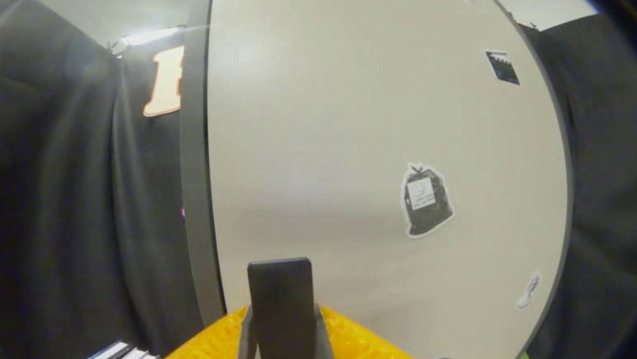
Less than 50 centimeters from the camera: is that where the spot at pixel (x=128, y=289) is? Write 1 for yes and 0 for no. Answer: 0
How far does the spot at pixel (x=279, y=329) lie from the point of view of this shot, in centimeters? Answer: 12
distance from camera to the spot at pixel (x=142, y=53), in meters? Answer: 0.79
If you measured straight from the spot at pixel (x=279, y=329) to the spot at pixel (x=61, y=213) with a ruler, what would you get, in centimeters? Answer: 77
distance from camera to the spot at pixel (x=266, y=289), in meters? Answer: 0.12
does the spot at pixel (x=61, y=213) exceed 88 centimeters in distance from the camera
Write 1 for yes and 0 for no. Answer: 0
